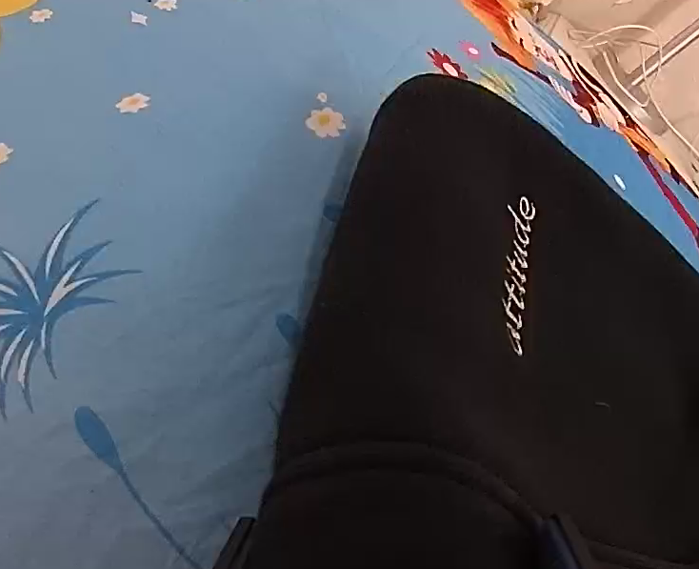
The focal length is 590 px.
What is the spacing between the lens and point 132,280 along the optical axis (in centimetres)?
14.2

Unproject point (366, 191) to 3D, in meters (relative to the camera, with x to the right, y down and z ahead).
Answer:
(0.004, -0.026, 0.164)

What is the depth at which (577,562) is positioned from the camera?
8.8 cm

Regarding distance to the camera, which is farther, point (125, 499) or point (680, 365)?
point (680, 365)

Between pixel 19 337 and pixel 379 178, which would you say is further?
pixel 379 178

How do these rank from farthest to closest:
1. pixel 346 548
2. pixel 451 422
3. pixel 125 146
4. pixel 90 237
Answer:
pixel 125 146 → pixel 90 237 → pixel 451 422 → pixel 346 548

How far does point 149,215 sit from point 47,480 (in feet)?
0.255

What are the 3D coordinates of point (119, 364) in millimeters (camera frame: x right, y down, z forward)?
(-53, 17, 127)

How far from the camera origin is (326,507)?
10.0 cm

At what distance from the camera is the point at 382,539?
9.6 cm

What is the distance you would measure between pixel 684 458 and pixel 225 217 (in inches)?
6.72

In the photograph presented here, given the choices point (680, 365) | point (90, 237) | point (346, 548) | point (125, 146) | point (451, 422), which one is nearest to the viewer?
point (346, 548)

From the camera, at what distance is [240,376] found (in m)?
0.142

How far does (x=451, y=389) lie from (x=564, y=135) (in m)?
0.294

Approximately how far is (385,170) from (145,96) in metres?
0.086

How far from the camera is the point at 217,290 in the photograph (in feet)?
0.503

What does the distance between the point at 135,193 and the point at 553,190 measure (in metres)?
0.137

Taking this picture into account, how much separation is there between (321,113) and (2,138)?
120 millimetres

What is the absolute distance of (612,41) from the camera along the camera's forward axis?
0.791 m

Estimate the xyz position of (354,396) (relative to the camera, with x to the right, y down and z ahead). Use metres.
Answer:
(0.001, 0.023, 0.118)

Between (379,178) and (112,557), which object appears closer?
(112,557)

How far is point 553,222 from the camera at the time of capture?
0.191 metres

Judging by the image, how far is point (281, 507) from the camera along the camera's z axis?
103mm
